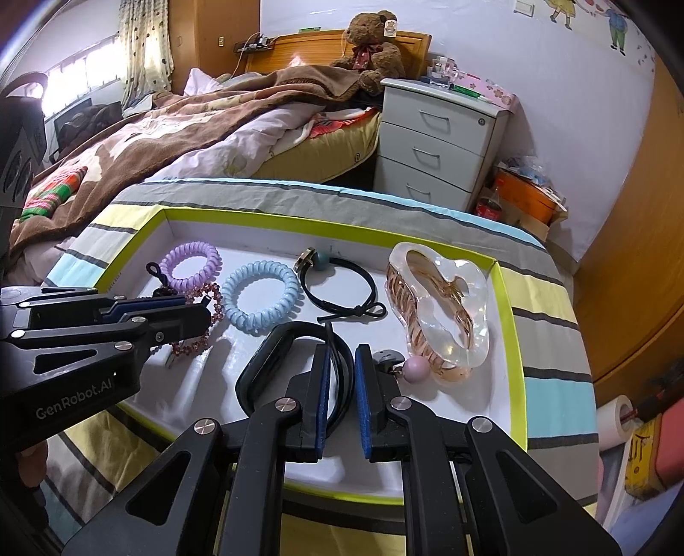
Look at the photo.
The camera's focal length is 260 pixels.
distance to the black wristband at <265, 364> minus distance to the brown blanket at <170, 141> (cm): -42
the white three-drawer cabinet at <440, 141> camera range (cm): 71
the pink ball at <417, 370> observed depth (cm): 13
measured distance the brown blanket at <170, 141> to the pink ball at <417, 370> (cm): 81
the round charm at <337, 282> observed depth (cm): 18
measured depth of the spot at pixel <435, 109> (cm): 65
